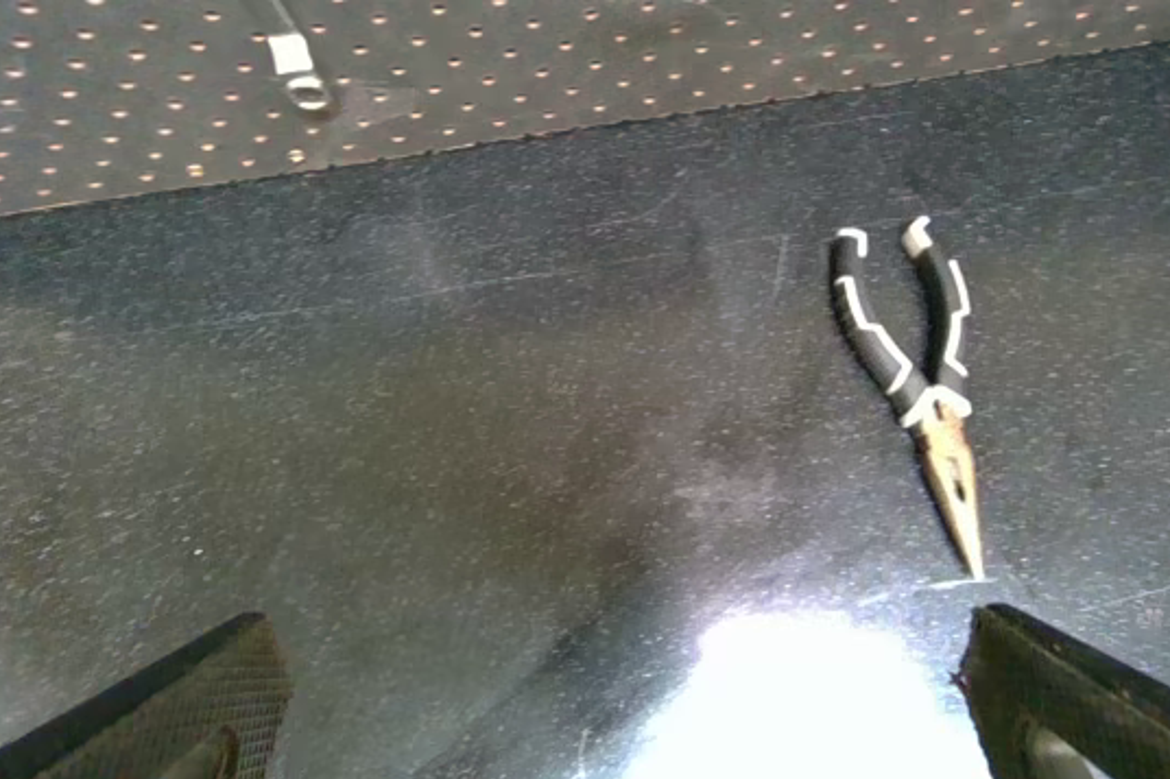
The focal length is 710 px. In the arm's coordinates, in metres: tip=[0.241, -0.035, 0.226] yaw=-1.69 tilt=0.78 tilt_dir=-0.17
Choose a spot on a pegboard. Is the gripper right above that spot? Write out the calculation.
Pegboard: pixel (105, 99)
Where the gripper would land: (612, 634)
Gap right in the image ≈ -0.235 m
Gap up in the image ≈ 0.220 m
Image right, in the arm's axes = (cos(yaw), sin(yaw)) = (cos(-1.69), sin(-1.69)) = (-0.119, -0.993)
Image up, in the arm's axes = (-sin(yaw), cos(yaw)) = (0.993, -0.119)
Move = gap right · image right + gap up · image up = -0.235 · (-0.119, -0.993) + 0.220 · (0.993, -0.119) = (0.246, 0.207) m
New position = tip + move = (0.241, -0.035) + (0.246, 0.207) = (0.487, 0.172) m
Length of the move = √(0.246² + 0.207²) = 0.322 m
Lined up (within 0.02 m)? 0.322 ≥ 0.02, so no
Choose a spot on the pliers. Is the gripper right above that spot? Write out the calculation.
Pliers: pixel (930, 402)
Where the gripper would land: (612, 634)
Gap right in the image ≈ 0.137 m
Gap up in the image ≈ 0.101 m
Image right, in the arm's axes = (cos(yaw), sin(yaw)) = (cos(-1.69), sin(-1.69)) = (-0.119, -0.993)
Image up, in the arm's axes = (-sin(yaw), cos(yaw)) = (0.993, -0.119)
Move = gap right · image right + gap up · image up = 0.137 · (-0.119, -0.993) + 0.101 · (0.993, -0.119) = (0.084, -0.148) m
New position = tip + move = (0.241, -0.035) + (0.084, -0.148) = (0.325, -0.183) m
Length of the move = √(0.084² + (-0.148)²) = 0.170 m
Lined up (within 0.02 m)? 0.170 ≥ 0.02, so no
